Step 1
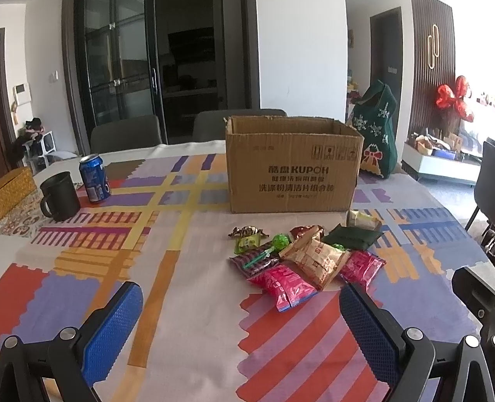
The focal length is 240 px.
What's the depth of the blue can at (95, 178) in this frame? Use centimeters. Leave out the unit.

47.3

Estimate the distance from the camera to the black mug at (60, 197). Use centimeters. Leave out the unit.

42.1

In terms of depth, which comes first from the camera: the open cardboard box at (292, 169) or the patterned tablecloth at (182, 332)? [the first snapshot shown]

patterned tablecloth

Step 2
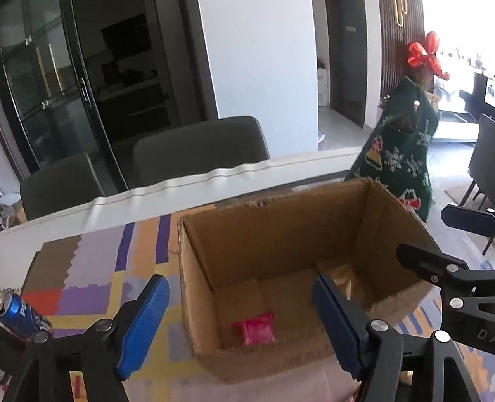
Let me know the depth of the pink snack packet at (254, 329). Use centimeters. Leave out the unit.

25.0

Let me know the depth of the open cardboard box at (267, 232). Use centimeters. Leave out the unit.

27.5

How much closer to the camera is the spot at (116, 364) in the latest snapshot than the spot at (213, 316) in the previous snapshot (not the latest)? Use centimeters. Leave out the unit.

20.0

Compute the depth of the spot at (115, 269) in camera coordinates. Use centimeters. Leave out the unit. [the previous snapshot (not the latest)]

31.7

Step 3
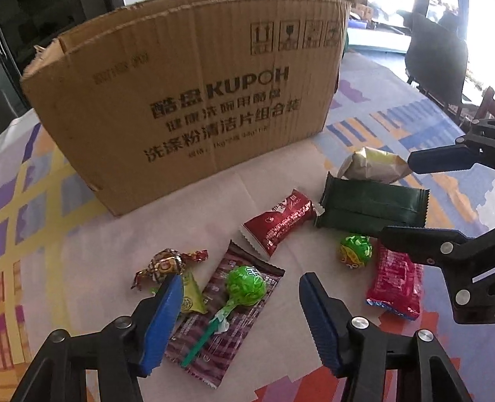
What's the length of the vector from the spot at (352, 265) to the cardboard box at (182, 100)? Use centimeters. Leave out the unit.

16.3

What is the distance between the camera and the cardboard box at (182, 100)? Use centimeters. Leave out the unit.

14.1

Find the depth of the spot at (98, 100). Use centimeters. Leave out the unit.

11.0

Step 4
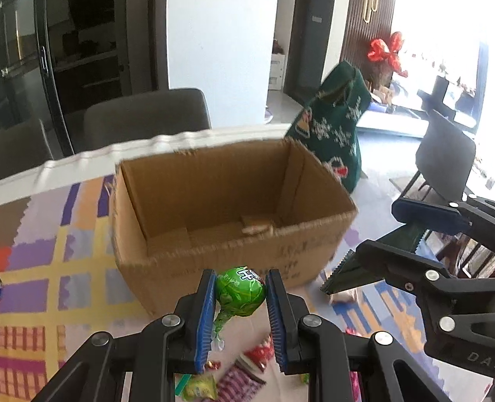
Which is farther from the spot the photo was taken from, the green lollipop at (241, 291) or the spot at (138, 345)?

green lollipop at (241, 291)

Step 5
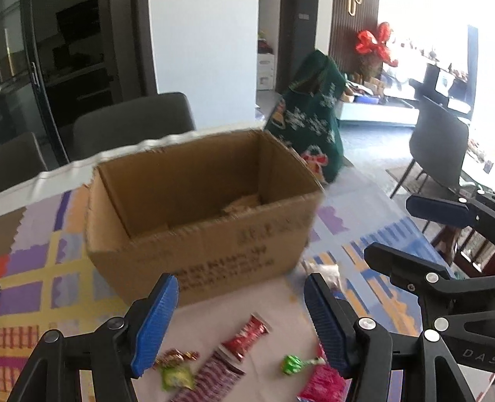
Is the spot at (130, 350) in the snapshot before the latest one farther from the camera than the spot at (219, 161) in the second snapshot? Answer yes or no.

no

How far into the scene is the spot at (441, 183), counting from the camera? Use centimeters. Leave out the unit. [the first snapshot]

217.1

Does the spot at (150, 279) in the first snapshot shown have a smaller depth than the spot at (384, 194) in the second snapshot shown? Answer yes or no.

no

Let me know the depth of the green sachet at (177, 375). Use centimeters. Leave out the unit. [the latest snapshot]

20.1

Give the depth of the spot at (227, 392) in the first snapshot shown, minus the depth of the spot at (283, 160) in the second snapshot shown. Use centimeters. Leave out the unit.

-46.2

